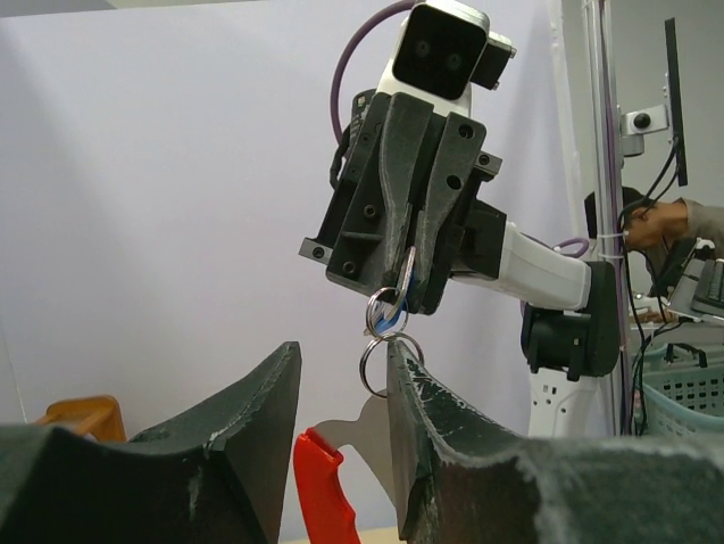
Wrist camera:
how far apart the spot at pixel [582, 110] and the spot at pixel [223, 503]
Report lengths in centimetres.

about 91.2 centimetres

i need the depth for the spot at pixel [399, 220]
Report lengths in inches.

about 6.9 inches

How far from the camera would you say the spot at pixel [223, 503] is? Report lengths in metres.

about 0.062 metres

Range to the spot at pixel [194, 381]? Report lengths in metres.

about 0.771 metres

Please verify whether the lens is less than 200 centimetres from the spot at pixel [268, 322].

yes

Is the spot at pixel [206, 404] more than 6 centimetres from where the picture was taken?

yes

